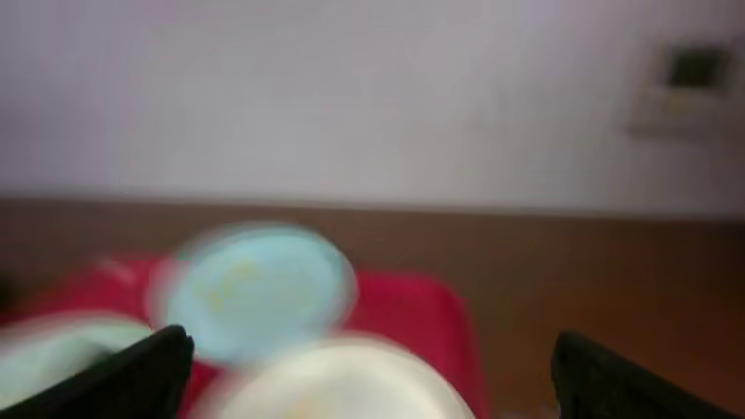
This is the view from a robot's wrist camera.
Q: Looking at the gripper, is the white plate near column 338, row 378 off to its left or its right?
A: left
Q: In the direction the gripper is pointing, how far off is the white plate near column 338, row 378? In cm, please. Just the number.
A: 14.6
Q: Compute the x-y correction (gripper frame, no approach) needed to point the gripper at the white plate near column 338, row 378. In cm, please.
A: left 2.6 and down 17.9
